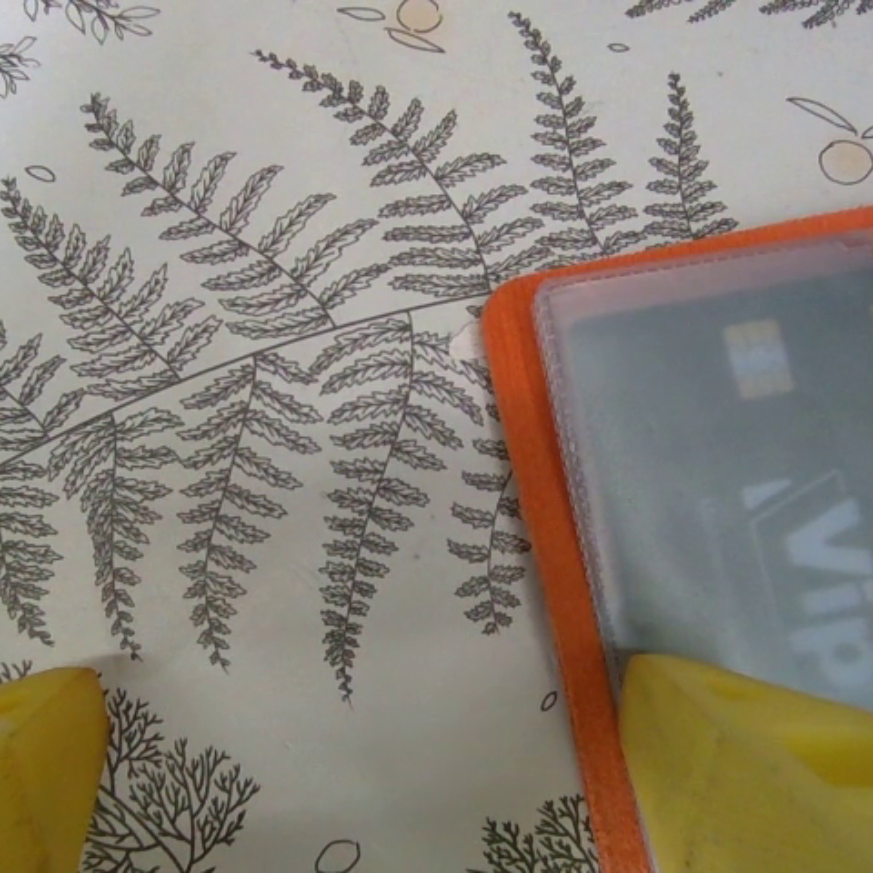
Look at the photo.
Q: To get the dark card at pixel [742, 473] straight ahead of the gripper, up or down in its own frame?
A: up
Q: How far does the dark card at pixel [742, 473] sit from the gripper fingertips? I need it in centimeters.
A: 6.1 centimeters
